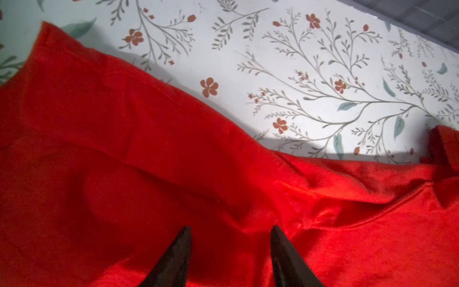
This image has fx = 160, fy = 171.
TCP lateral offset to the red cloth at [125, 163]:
2.6 inches left.
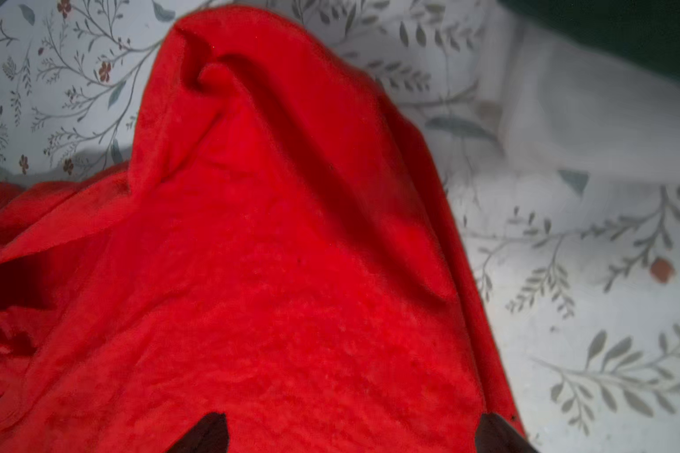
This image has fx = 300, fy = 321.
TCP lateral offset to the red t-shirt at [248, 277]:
2.7 inches left.
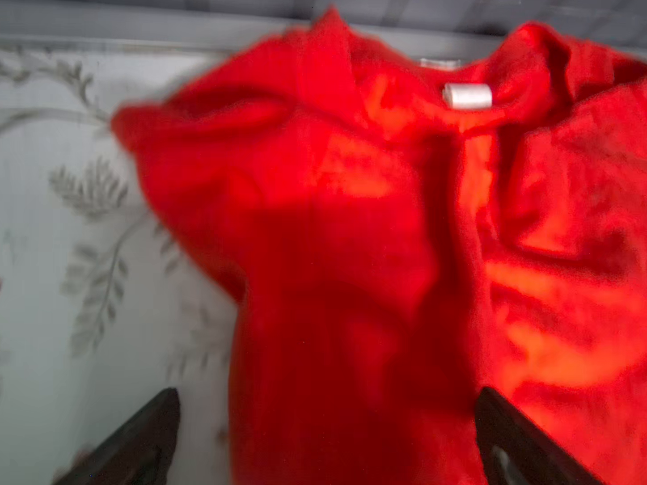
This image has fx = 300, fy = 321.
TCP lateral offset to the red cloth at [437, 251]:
1.8 inches right.
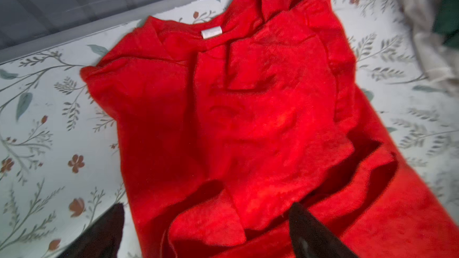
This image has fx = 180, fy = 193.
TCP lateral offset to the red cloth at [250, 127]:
1.9 inches right.
